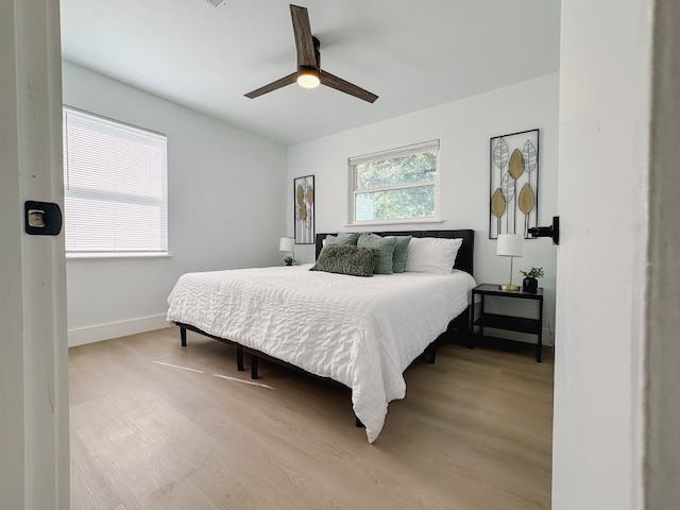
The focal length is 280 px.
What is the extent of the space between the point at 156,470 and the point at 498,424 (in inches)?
65.9

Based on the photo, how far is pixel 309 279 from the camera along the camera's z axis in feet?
7.23

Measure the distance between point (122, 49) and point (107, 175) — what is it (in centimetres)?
116

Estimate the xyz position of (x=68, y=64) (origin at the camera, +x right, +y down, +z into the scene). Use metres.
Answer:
(-2.44, -1.71, 2.53)

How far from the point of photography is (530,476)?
1.18 m

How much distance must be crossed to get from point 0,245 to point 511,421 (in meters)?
2.06

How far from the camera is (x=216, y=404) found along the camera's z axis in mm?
1692

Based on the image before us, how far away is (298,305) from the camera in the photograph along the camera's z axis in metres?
1.68

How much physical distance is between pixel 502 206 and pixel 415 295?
1.78m

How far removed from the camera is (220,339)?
86.0 inches

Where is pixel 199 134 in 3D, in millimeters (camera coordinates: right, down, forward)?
(-1754, -1503, 3512)

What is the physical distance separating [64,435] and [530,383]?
2434 millimetres

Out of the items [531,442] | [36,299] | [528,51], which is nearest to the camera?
[36,299]

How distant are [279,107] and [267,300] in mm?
2519

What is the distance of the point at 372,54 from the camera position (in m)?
2.39

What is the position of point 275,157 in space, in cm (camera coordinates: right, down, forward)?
(-103, -156, 452)

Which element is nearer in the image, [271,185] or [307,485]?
[307,485]

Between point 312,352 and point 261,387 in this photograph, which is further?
point 261,387

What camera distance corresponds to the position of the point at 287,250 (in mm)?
4188

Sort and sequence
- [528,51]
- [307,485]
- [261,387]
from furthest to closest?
[528,51] → [261,387] → [307,485]

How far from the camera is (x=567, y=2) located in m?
0.63

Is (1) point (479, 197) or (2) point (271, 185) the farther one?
(2) point (271, 185)

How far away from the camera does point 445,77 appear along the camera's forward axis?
271 cm
